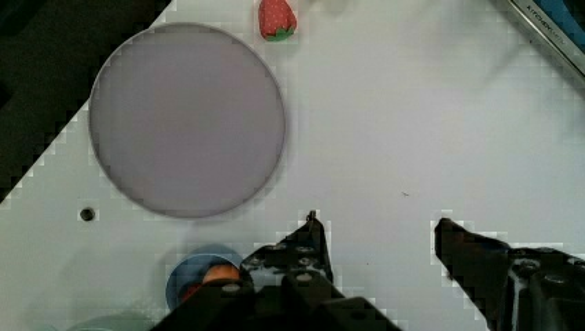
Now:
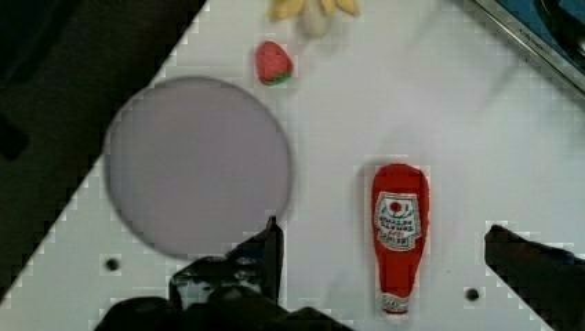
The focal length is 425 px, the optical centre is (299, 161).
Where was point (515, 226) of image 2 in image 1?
hidden
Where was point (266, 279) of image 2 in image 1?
on the gripper
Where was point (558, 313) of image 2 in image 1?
on the gripper
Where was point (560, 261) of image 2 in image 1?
on the gripper
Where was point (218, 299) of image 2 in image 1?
on the gripper
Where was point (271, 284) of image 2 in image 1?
on the gripper
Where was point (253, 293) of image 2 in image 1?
on the gripper
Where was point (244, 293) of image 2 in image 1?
on the gripper
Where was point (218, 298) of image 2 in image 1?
on the gripper
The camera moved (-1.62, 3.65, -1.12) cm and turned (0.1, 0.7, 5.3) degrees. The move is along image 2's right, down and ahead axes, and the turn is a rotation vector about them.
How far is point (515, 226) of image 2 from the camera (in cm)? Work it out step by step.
In image 1: hidden, so can't triangulate
Depth by eye ≈ 51.4 cm
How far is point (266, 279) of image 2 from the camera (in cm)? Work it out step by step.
In image 1: it moves with the camera, so can't triangulate
Depth by eye ≈ 11.6 cm
